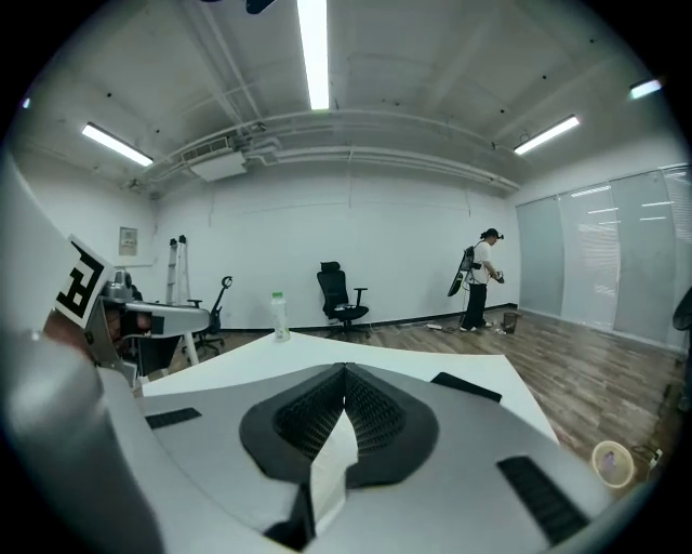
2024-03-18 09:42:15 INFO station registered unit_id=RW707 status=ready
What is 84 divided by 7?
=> 12
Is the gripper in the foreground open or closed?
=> The gripper is closed, with its jaws pinched around a thin white piece of material.
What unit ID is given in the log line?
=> RW707
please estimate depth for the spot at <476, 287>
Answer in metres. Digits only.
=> 2.21
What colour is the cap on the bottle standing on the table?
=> The bottle's cap is green.
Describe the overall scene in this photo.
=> This is a wide fisheye view of a white-walled room with exposed ceiling pipes, strip lights and wood-look flooring. A gripper fills the foreground above a white table, with office chairs and a ladder further back. Someone wearing a cap and a backpack-like device stands near the glass panels on the right.
